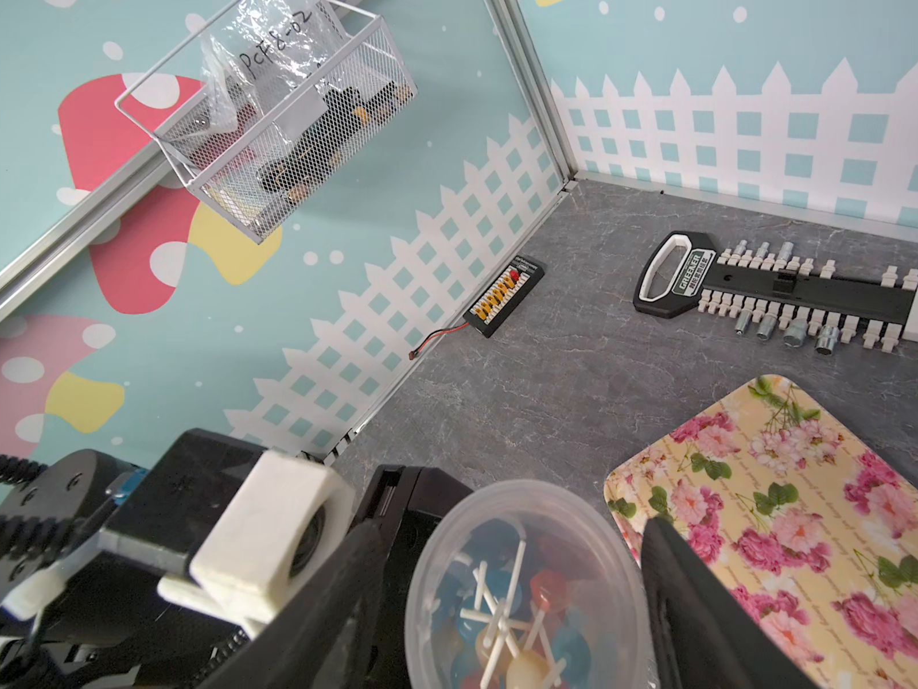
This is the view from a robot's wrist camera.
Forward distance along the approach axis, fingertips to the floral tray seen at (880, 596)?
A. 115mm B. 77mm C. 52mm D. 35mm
A
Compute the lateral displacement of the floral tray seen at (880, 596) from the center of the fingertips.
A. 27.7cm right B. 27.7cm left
A
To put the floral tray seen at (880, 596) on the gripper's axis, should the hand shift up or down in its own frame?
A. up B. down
B
